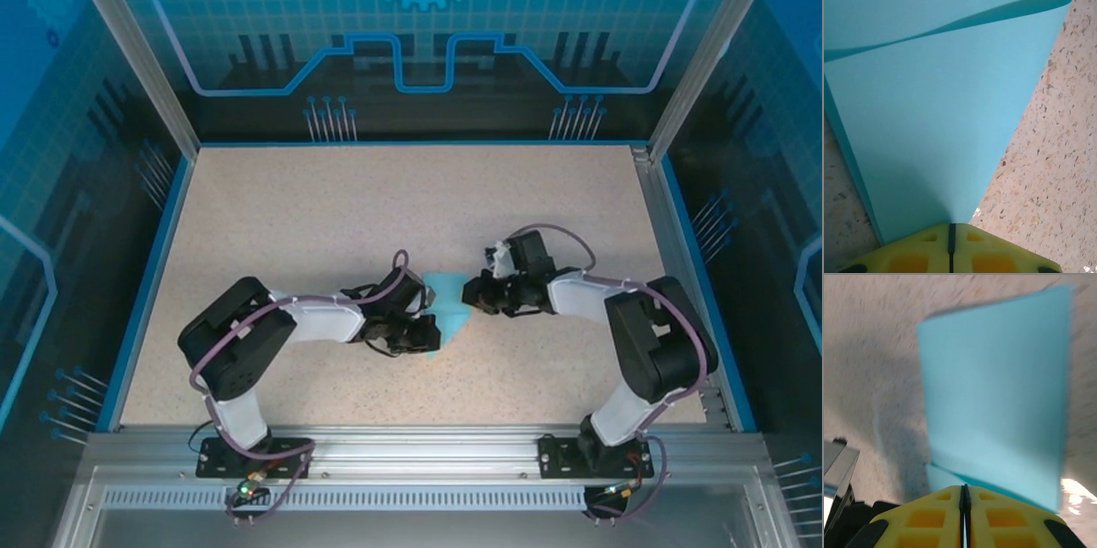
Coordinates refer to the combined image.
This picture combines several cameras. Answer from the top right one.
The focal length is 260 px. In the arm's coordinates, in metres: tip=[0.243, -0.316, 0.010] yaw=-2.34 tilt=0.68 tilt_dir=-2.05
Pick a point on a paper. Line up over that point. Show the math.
Paper: pixel (934, 129)
Spot straight below the gripper: (951, 237)
Error right in the picture ≈ -0.007 m
Error up in the picture ≈ 0.042 m
Picture right, in the arm's axes = (cos(yaw), sin(yaw)) = (cos(-2.34), sin(-2.34)) = (-0.696, -0.718)
Picture up, in the arm's axes = (-sin(yaw), cos(yaw)) = (0.718, -0.696)
Move = error right × picture right + error up × picture up = -0.007 × (-0.696, -0.718) + 0.042 × (0.718, -0.696) = (0.035, -0.024) m
Goal = tip + move = (0.243, -0.316) + (0.035, -0.024) = (0.278, -0.340) m
Distance to move = √(0.035² + (-0.024)²) = 0.042 m
Lined up before moving (within 0.02 m)? 0.042 ≥ 0.02, so no
